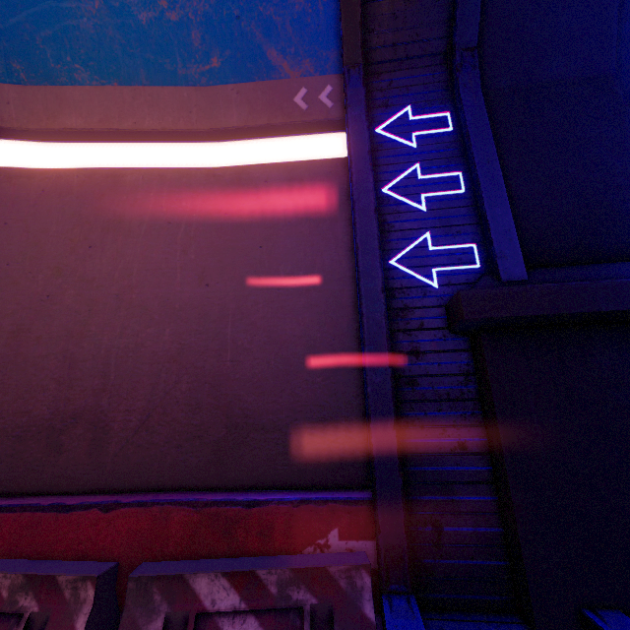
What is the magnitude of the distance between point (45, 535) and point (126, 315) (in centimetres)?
340

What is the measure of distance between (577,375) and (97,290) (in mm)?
7909

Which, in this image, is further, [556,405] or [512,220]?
[512,220]

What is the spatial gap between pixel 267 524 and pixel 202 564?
109cm

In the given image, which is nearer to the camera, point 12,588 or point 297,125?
point 12,588

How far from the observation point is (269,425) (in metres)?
5.23

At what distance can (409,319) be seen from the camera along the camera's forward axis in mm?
4973

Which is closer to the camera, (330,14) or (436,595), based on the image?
(436,595)

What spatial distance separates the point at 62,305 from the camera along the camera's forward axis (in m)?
5.91

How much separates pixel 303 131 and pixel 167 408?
6374 mm

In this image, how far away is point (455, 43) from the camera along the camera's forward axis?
19.5 feet

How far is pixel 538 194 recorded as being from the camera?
5406mm

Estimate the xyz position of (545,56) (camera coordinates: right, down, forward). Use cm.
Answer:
(441, -493, 601)

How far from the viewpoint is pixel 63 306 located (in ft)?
19.4

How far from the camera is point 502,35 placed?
604 centimetres

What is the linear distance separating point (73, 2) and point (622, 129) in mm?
10555

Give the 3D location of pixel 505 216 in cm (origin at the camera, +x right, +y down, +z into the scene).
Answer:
(306, -159, 505)

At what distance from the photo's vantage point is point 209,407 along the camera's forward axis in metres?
5.40

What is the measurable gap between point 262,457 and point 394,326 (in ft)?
9.81

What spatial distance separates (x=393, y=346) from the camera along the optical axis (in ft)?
16.0

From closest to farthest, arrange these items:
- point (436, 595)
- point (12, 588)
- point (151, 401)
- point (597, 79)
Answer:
1. point (12, 588)
2. point (436, 595)
3. point (151, 401)
4. point (597, 79)

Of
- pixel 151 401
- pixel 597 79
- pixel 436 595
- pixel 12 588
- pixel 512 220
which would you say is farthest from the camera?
pixel 597 79

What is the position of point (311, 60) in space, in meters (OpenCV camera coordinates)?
(-0.07, -5.29, 6.55)
